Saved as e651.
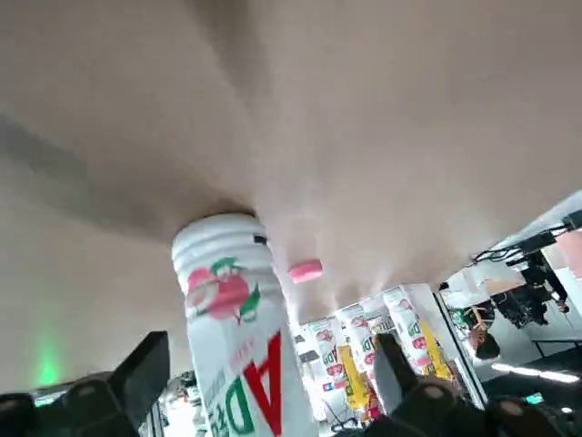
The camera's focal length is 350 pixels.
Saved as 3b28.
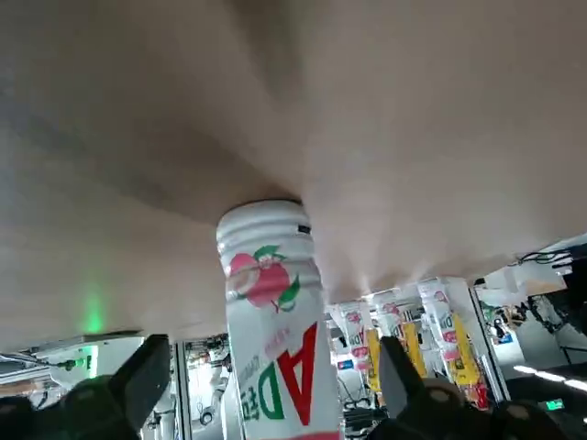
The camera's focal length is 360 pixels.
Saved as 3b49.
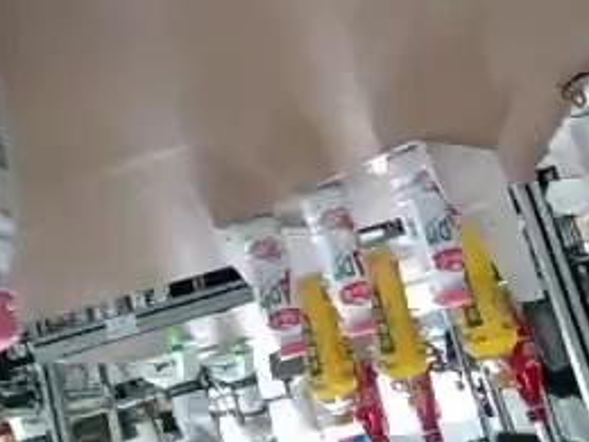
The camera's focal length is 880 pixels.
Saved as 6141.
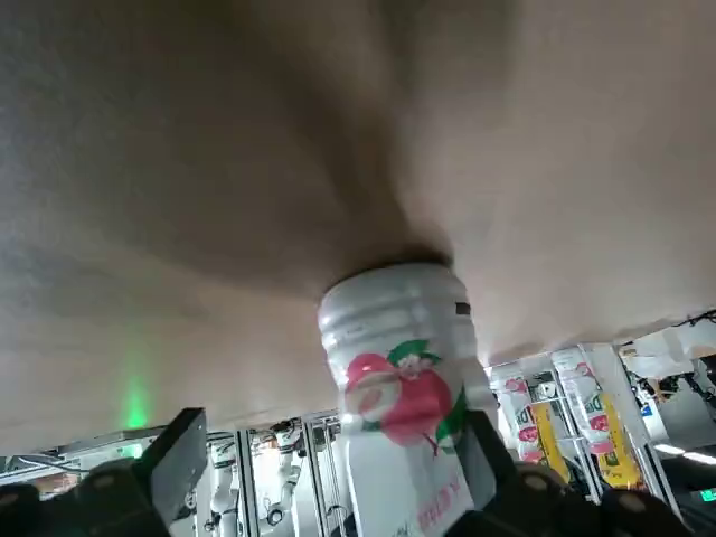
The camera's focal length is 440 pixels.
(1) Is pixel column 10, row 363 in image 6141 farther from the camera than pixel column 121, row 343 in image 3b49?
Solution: No.
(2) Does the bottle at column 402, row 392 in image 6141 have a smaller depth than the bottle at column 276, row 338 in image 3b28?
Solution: Yes.
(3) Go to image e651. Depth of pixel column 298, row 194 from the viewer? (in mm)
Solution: 232
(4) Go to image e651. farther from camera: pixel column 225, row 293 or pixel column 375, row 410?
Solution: pixel column 375, row 410
